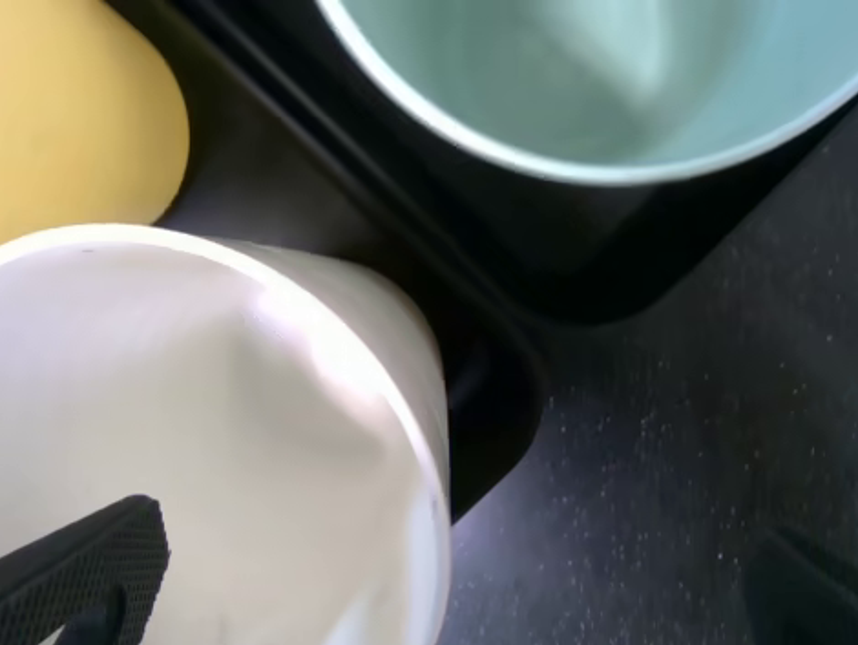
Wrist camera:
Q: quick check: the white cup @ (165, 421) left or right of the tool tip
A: Left
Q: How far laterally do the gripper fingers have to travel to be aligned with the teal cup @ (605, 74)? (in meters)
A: Right: 0.030 m
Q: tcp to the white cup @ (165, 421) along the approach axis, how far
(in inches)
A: 1.5 in
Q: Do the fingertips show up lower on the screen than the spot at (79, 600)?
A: No
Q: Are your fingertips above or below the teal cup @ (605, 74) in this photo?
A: Below
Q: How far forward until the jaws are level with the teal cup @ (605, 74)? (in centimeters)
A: 9.5 cm
